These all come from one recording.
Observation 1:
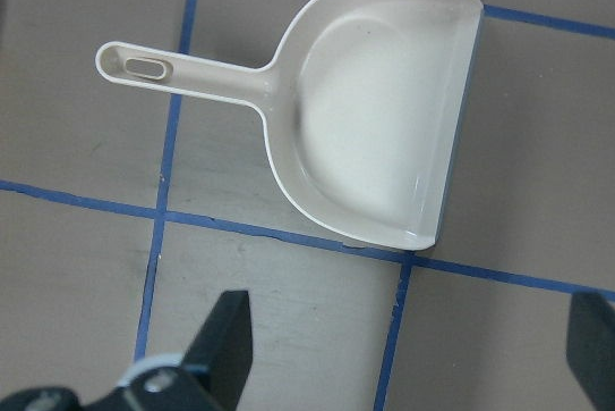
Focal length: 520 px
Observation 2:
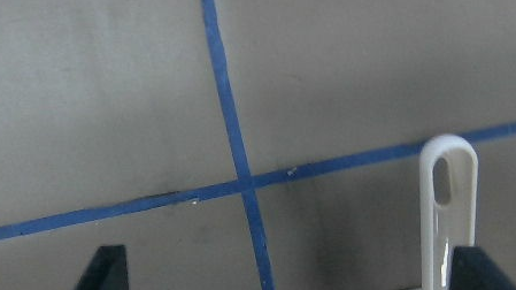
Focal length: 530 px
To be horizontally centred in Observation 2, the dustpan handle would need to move left.
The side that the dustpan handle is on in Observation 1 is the left.
